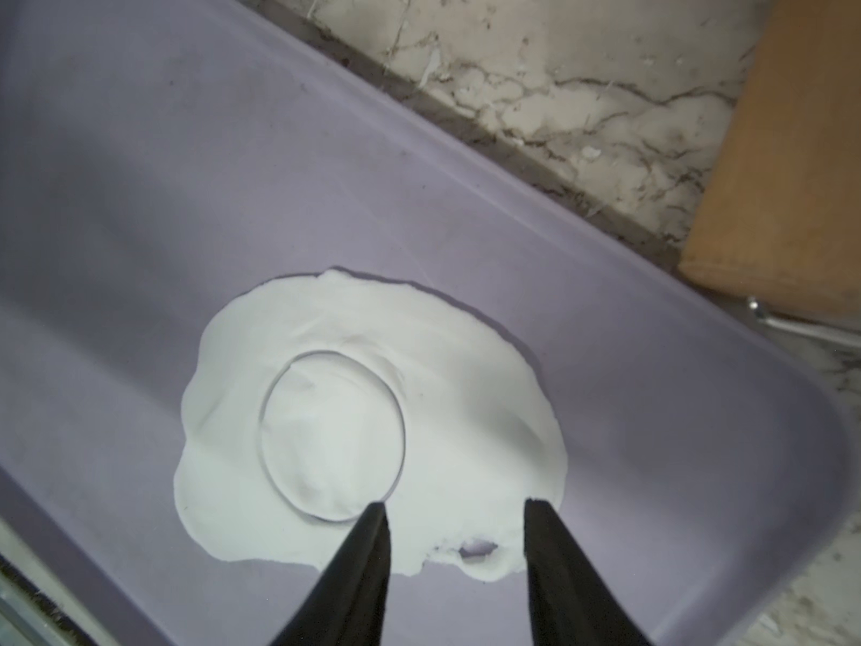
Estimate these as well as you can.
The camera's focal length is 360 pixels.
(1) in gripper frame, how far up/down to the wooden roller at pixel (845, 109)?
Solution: 3.6 inches up
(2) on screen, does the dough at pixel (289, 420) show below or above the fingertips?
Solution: above
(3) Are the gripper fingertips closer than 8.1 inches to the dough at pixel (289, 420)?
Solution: yes
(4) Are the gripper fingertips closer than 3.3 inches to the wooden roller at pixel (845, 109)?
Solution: no
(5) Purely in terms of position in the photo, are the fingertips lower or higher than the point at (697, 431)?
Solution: lower
